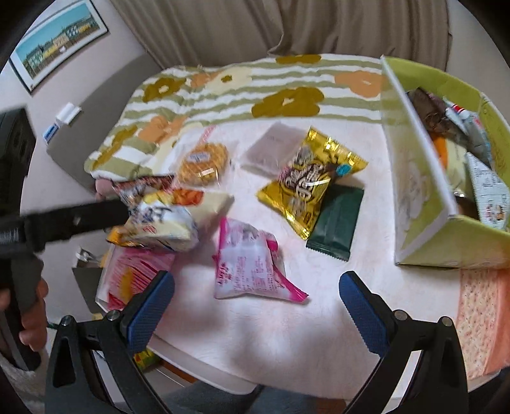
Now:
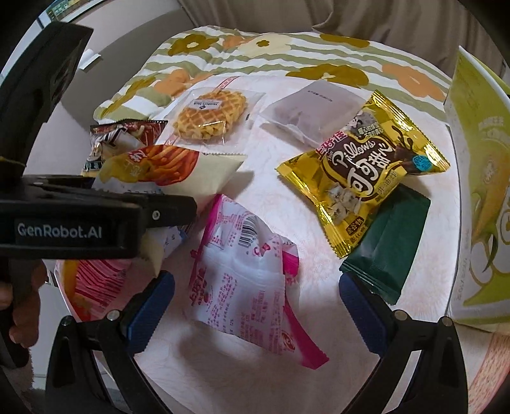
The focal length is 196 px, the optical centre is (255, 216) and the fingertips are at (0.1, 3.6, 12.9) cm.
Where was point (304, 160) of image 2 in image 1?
[270, 187]
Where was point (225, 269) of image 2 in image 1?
[237, 254]
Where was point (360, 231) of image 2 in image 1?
[311, 220]
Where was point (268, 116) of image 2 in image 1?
[244, 160]
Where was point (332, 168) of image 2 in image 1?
[286, 188]
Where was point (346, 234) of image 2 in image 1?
[304, 224]
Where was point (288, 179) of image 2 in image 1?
[263, 199]
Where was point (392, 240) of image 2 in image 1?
[335, 221]
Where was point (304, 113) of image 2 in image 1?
[267, 154]
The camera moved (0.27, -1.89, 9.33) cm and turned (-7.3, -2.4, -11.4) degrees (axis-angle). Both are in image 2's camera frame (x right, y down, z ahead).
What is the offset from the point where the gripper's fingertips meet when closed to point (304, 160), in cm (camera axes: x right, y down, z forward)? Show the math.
Same point in image 1: (270, 187)
Lens distortion: too large to triangulate
Depth by eye ≈ 13.9 cm
Right of the camera ≈ 3.7 cm
Down from the camera ≈ -4.2 cm
From the fingertips = (right, down, depth) − fingertips = (3.7, -4.2, 13.9) − (0.1, 3.6, 12.9) = (3.6, -7.8, 1.0) cm
Between the fingers? no
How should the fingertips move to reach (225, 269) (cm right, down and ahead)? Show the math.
Same point in image 1: (237, 254)
Lens distortion: small
Without the rotation = (237, 254) rotated by (7.3, 2.4, 11.4) degrees = (241, 225)
Parallax in y = 225 − 269 = -44 px
Pixels from centre = 225 − 216 = 9 px
Depth = (focal length × move down − pixels from centre × move ahead) / parallax = (196 × (-1.89) − 9 × 9.33) / (-44) = (-370.44 − 83.97) / (-44) = -454.41 / (-44) = 10.3 cm
Right of the camera = (x − centre x) × depth / focal length = (225 − 255) × 10.3 / 196 = -1.6 cm
Down from the camera = (y − centre y) × depth / focal length = (269 − 216) × 10.3 / 196 = 2.8 cm
From the fingertips = (right, down, depth) − fingertips = (-1.6, 2.8, 10.3) − (0.1, 3.6, 12.9) = (-1.7, -0.8, -2.6) cm
Between the fingers? maybe
